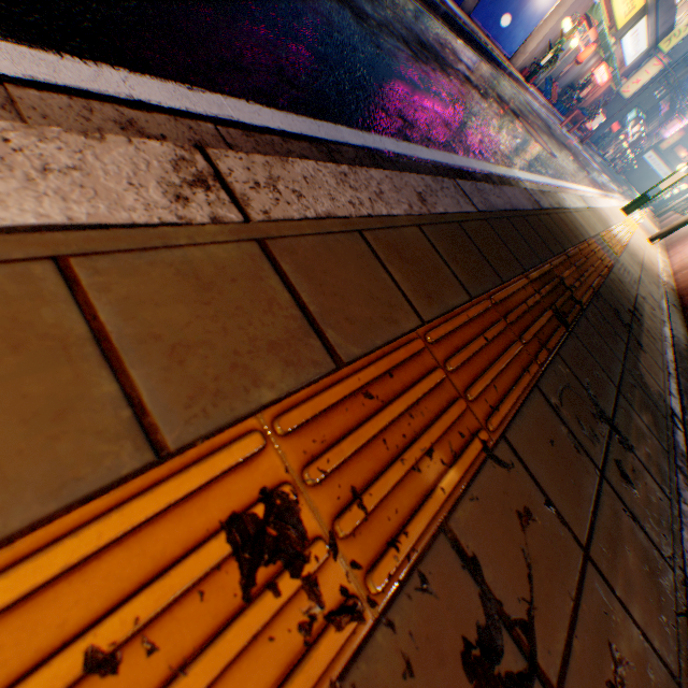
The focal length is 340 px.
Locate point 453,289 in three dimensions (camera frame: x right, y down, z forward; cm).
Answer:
(36, -18, 114)

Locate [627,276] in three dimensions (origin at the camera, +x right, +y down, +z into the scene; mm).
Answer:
(2884, -684, 3502)

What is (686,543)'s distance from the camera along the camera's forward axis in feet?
3.85

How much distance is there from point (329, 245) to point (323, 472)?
0.56 meters

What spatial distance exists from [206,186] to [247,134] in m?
0.71

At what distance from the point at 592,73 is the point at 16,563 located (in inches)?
1266

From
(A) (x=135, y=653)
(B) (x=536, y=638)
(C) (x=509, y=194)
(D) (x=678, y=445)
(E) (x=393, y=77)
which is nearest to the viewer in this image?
(A) (x=135, y=653)

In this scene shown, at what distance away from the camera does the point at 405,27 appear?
16.2 feet

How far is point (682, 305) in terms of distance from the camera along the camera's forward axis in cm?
449

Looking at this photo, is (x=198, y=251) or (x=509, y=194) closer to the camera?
(x=198, y=251)

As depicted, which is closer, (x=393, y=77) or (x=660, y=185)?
(x=393, y=77)

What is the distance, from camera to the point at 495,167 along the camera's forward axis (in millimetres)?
3576

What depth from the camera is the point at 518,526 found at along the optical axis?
2.45 ft

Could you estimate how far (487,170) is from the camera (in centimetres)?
330

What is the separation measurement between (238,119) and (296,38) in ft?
4.34

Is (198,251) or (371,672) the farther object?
(198,251)

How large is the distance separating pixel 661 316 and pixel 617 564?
3.70 meters

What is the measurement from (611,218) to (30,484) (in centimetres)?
760

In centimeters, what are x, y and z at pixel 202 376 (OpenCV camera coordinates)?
(-21, 5, 52)

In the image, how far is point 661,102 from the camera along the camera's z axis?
40.0 meters

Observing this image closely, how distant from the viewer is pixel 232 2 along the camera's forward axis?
6.05 feet

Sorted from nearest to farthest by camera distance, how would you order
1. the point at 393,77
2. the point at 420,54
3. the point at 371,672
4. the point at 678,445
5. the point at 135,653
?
1. the point at 135,653
2. the point at 371,672
3. the point at 678,445
4. the point at 393,77
5. the point at 420,54

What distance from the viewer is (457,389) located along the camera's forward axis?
86 centimetres
